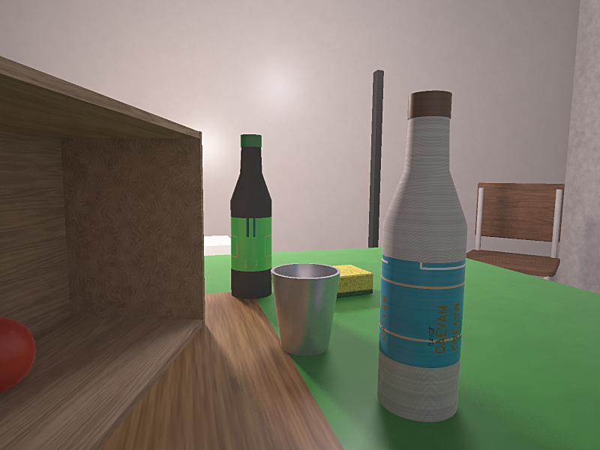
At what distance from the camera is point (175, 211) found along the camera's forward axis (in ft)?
1.495

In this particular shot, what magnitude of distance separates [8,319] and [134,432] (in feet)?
0.444

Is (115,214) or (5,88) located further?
(115,214)

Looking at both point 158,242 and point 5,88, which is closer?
point 5,88

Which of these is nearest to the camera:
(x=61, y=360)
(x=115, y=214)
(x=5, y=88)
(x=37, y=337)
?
(x=5, y=88)

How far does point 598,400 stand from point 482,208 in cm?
219.2

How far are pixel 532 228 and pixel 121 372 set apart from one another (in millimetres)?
2339

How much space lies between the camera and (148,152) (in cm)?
45.0

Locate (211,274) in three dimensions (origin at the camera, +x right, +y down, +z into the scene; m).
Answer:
(-0.157, 0.088, 0.725)

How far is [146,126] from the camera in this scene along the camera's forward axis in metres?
0.344

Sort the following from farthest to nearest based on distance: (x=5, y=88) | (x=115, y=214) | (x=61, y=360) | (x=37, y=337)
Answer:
1. (x=115, y=214)
2. (x=37, y=337)
3. (x=61, y=360)
4. (x=5, y=88)

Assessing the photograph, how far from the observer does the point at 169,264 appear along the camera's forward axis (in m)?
0.463

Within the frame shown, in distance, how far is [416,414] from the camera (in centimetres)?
28.8

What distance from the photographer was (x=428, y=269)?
27.5 centimetres

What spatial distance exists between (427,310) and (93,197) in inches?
14.97

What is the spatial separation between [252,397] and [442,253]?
18.1cm

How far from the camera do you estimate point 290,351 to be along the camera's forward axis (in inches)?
15.58

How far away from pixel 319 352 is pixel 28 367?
243 mm

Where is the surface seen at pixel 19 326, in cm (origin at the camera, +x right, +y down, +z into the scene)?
(-21.4, 7.7, 30.9)

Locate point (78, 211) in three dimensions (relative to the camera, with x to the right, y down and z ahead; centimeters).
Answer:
(-25.3, -1.6, 46.3)

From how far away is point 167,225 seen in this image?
1.503 ft

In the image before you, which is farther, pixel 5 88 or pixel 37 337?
pixel 37 337

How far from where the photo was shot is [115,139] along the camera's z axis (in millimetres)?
451
